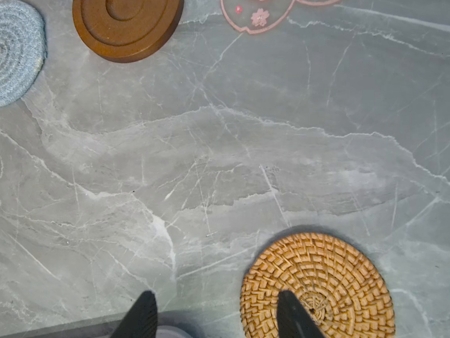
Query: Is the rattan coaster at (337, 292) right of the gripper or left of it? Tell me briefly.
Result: Right, no doubt.
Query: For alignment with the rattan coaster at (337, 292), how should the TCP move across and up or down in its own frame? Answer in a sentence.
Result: Go 87 mm to the right and 83 mm down.
